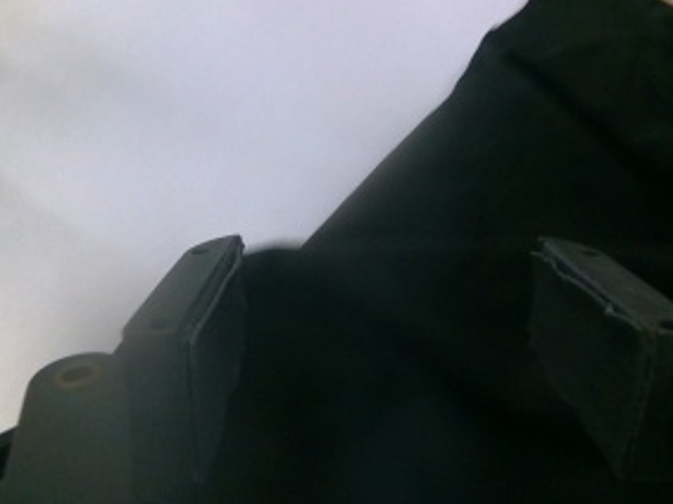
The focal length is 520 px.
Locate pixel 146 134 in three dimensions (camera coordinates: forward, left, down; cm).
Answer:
(22.3, 8.2, -5.1)

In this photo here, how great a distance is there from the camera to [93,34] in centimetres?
26.0

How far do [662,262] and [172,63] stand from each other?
22.5cm

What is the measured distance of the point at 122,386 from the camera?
0.06 m

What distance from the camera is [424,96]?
23.1cm

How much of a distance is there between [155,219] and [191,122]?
5.2 cm

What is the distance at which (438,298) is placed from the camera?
173 millimetres

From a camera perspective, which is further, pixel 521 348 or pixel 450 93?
pixel 450 93

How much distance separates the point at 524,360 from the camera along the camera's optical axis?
16.1 cm

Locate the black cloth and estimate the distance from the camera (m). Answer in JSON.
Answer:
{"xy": [609, 134], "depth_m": 0.212}

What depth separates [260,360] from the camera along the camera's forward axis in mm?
165

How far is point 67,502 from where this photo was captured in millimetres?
47

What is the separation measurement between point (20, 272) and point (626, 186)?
0.23 m

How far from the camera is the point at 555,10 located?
25.7cm

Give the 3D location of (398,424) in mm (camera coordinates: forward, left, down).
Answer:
(150, -18, 50)

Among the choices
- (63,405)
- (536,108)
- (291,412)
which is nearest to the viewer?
(63,405)

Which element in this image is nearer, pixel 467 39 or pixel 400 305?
pixel 400 305

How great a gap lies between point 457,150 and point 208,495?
0.15 m
